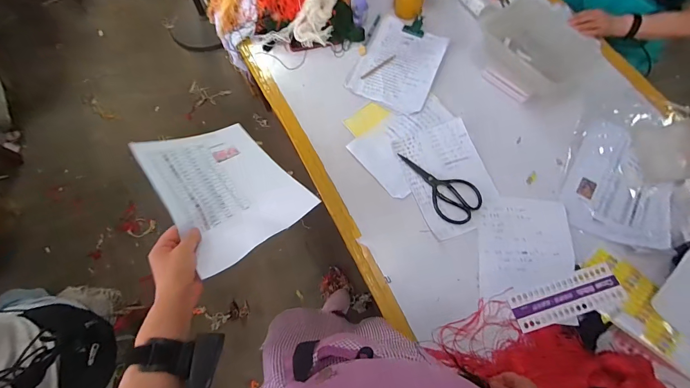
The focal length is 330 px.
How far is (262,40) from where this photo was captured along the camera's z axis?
1.018 meters

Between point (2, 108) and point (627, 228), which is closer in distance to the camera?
point (627, 228)

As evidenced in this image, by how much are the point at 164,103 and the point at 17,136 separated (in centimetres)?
67.9

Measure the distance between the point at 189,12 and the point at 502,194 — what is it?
1934mm

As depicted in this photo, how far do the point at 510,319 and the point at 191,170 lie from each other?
2.438 feet

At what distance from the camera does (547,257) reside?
0.770 meters

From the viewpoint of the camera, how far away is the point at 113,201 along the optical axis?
1.521 metres

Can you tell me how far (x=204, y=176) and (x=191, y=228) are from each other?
0.113m

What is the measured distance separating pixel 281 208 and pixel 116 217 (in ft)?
4.433

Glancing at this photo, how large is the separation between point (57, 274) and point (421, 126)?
164.1cm

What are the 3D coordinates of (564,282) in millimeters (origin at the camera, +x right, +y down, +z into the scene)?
(506, 205, 750)

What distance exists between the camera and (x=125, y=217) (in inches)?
57.95

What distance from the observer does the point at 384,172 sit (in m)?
0.864

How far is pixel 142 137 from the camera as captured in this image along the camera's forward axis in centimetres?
161.7

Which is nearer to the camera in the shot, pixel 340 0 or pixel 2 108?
pixel 340 0

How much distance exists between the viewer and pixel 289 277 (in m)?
1.425

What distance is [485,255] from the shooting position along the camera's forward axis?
0.786 metres

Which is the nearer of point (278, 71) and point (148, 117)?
point (278, 71)

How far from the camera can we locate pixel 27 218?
149.0 centimetres

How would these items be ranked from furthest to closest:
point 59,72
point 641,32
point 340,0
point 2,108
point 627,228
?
point 59,72 > point 2,108 > point 641,32 > point 340,0 > point 627,228

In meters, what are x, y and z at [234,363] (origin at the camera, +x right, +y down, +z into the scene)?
(-0.434, 0.667, 1.280)

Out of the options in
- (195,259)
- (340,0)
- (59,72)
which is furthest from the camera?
(59,72)

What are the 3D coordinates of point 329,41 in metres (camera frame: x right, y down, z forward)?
(-0.048, -0.476, 1.013)
